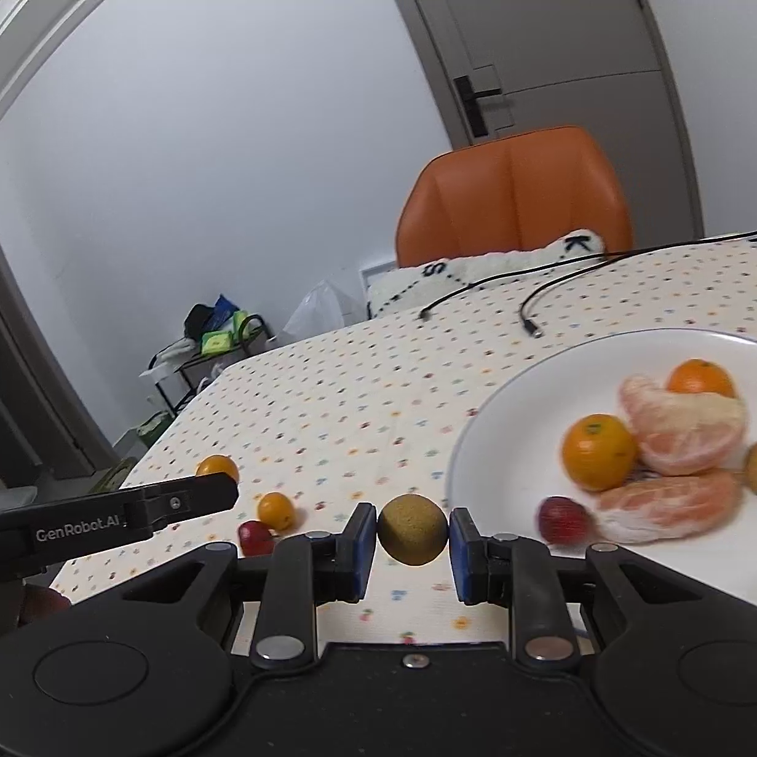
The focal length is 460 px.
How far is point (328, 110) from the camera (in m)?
1.434
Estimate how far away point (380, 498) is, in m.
0.284
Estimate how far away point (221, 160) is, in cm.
156.7
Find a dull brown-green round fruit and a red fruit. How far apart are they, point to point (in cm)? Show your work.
Dull brown-green round fruit: at (411, 526), depth: about 12.7 cm
Red fruit: at (564, 520), depth: about 18.6 cm
Gap across the image: about 6.7 cm
Depth gap = 18.6 - 12.7 = 5.9 cm
Total distance = sqrt(gap across the image^2 + depth gap^2) = sqrt(6.7^2 + 5.9^2) = 8.9 cm
